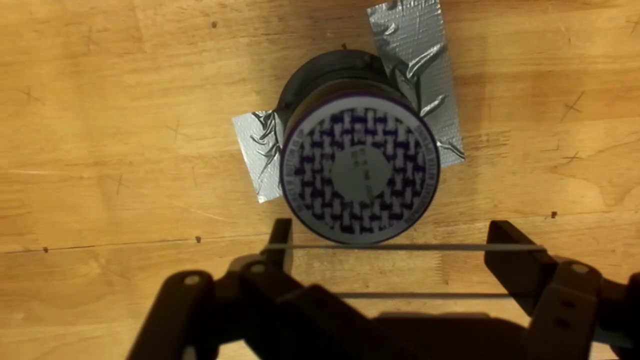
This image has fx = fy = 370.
Question: How far back from the lens is the cup located at [359, 169]? No need to be exact.
Answer: approximately 15 cm

Question: Find the distance between pixel [362, 330] and the camera. No need to be exact.
Answer: approximately 8 cm

Question: Could you check if pixel [269, 196] is closer to the camera than 60 cm? Write 1 for yes and 0 for no.
Answer: 1

